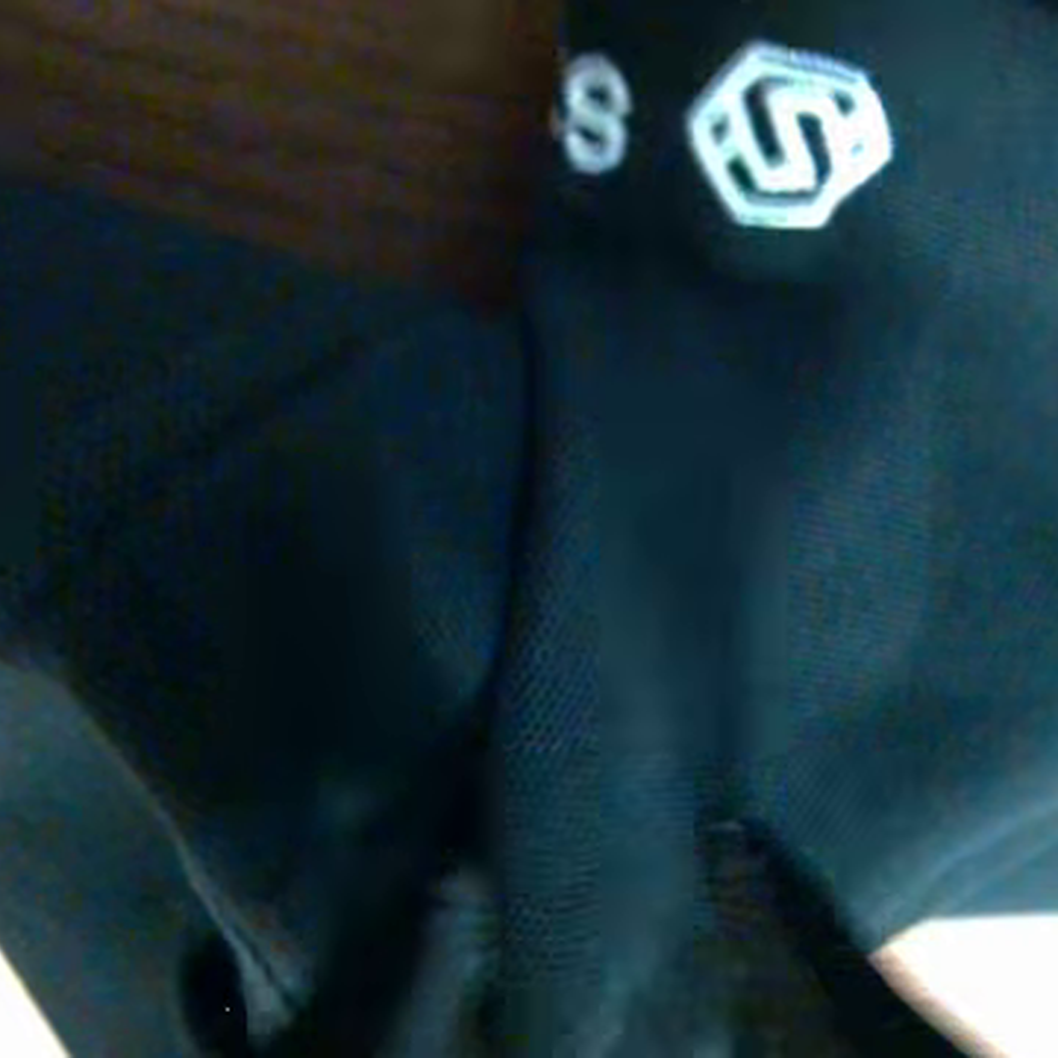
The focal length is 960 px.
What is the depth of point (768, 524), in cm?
13.6
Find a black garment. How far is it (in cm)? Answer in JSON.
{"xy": [936, 553], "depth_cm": 15.3}
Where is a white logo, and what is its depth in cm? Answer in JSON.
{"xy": [792, 136], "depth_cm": 11.6}
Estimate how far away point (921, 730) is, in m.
0.166
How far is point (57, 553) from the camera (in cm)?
10.7
